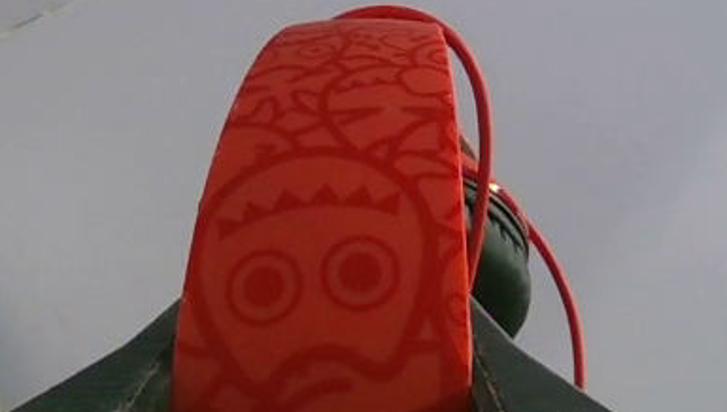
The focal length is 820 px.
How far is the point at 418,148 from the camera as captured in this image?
0.112 m

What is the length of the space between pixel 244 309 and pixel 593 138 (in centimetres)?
66.6

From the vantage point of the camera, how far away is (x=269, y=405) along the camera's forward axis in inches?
3.78

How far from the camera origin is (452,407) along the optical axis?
9.3cm

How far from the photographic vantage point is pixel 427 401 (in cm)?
9.6

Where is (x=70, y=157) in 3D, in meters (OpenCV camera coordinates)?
(-0.274, -0.045, 0.766)

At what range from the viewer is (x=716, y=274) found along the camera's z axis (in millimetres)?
728

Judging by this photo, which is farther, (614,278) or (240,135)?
(614,278)

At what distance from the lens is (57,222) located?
77.2 centimetres

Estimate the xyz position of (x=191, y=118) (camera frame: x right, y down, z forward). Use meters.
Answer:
(-0.158, -0.081, 0.755)

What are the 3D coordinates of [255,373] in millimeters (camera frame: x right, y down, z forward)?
(-13, 20, 97)

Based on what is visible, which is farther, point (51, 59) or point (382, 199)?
point (51, 59)

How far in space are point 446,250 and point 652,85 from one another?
0.667 meters

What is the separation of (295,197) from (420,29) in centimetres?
4.8

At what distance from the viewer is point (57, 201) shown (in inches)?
30.32

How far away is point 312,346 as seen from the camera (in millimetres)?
98

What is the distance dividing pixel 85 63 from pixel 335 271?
28.12 inches

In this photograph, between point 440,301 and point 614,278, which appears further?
point 614,278

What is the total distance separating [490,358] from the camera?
0.104 meters

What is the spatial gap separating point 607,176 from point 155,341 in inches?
26.13
